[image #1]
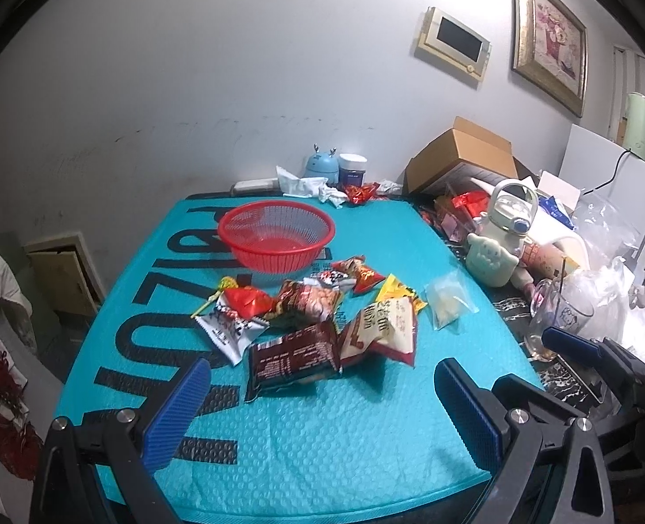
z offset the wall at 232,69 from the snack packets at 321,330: 25.6 centimetres
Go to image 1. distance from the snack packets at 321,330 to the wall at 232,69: 63.1 centimetres
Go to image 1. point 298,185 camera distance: 62.5 centimetres
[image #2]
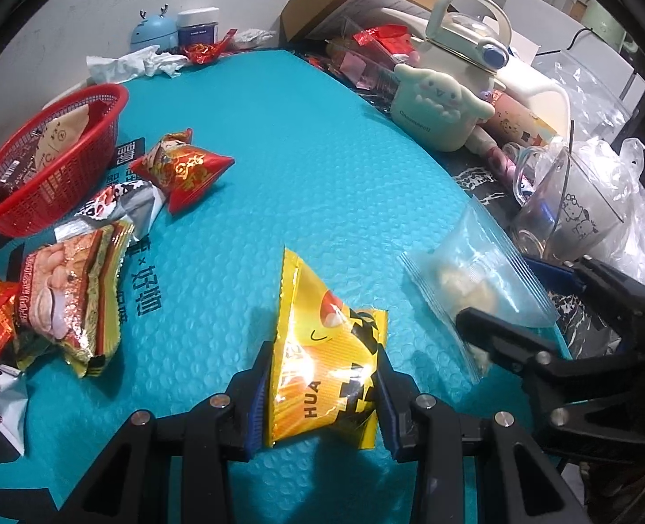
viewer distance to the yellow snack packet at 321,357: 9.5 centimetres
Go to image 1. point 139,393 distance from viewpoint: 20.8 centimetres
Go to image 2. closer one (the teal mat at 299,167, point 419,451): Point 419,451
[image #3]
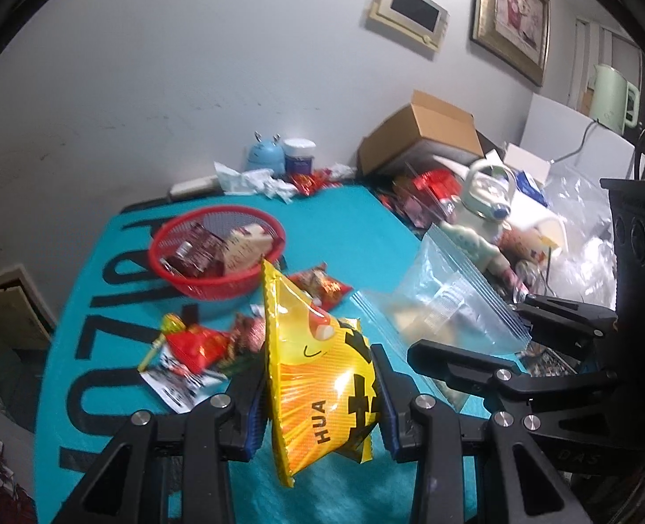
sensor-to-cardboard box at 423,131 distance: 48.0 centimetres
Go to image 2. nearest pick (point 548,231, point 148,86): Point 548,231
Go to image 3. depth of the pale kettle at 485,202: 33.9 centimetres
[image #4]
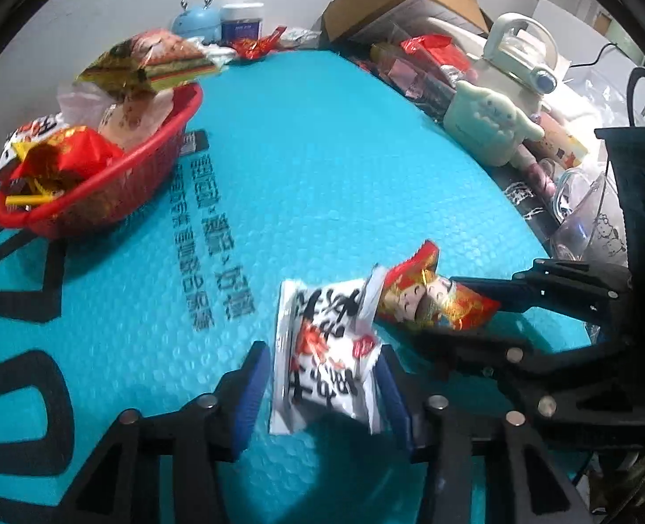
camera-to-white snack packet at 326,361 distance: 9.6 centimetres
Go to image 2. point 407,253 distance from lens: 17.1 centimetres
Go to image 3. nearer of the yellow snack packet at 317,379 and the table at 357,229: The yellow snack packet
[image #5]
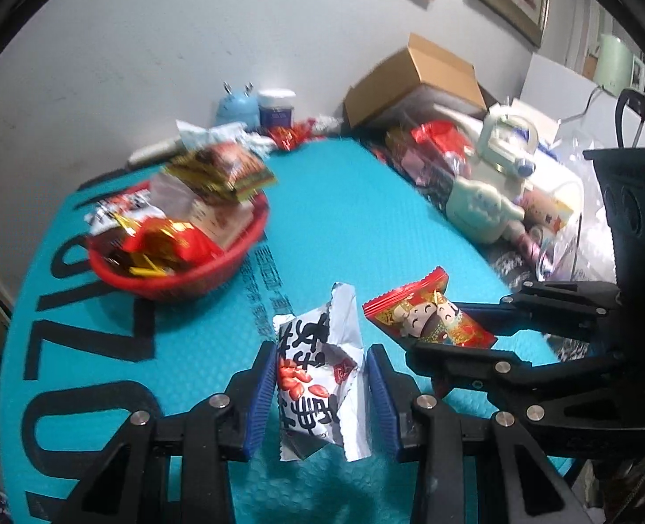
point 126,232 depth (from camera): 16.8 centimetres
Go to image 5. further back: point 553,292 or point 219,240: Point 219,240
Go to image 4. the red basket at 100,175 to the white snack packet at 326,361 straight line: 13.2 centimetres
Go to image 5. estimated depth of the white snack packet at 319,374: 10.2 centimetres
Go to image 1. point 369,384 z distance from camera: 26.1 centimetres
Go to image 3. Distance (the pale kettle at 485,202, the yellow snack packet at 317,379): 37.4 centimetres
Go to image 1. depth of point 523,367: 27.2 centimetres
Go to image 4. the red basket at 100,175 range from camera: 9.2 centimetres
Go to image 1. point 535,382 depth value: 25.3 centimetres
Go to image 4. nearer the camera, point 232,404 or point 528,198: Point 232,404
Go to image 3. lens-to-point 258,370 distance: 8.9 centimetres
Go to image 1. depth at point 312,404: 23.7 centimetres
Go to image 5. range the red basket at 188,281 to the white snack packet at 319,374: 12.0 centimetres
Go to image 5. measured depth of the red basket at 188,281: 17.3 centimetres
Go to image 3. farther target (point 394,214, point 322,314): Point 394,214
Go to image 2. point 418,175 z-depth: 21.4 centimetres
